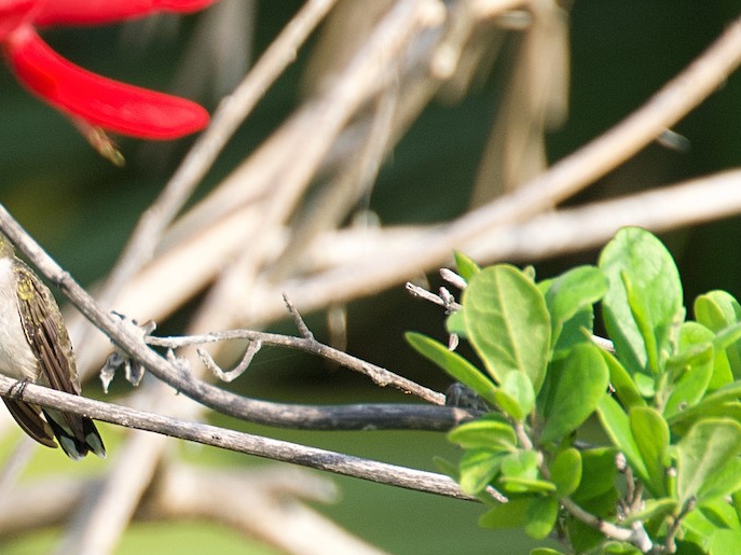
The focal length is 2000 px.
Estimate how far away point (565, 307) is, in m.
0.31
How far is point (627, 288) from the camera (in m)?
0.31
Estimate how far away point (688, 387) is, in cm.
31.1
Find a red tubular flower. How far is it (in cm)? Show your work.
Pixel: (98, 94)
Opposite edges: (2, 47), (196, 130)
Span in the image = √((196 - 2)² + (130 - 47)²) = 211 px
Actual span ≈ 4.5 cm
Depth = focal length × actual span / span in the image = 2000 × 4.5 / 211 = 42.7 cm
